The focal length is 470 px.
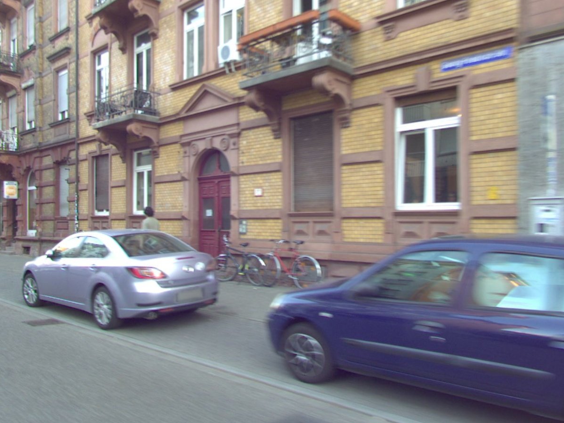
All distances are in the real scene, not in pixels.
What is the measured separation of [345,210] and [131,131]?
269 inches

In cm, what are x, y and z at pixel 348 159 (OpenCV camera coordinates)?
(130, -101, 967)

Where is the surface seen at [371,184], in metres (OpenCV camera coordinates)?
(1.73, -0.52, 9.41)

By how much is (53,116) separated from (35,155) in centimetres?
192

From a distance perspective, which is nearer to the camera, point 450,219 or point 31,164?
point 450,219

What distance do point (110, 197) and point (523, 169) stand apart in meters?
12.2

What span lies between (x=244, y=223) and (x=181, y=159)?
2.99 metres

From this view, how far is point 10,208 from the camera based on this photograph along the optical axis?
21284 mm

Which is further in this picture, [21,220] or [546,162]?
[21,220]

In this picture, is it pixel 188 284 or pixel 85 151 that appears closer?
pixel 188 284

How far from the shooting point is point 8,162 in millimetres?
19809

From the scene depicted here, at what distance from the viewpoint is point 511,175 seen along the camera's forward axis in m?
7.90

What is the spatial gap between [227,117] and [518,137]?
21.7 feet

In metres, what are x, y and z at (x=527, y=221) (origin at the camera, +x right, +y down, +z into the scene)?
(3.76, 0.16, 7.72)

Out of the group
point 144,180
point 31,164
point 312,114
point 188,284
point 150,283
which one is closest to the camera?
point 150,283

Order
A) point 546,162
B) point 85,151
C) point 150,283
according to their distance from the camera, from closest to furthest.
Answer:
point 150,283 → point 546,162 → point 85,151

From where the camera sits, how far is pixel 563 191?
741 cm

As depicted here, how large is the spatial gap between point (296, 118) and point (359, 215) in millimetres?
2670

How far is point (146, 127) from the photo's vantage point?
44.0 feet

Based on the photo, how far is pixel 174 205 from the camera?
43.7 feet

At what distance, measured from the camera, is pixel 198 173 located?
12946 millimetres

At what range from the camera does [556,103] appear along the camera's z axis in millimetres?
7256

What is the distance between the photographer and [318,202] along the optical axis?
1037 centimetres
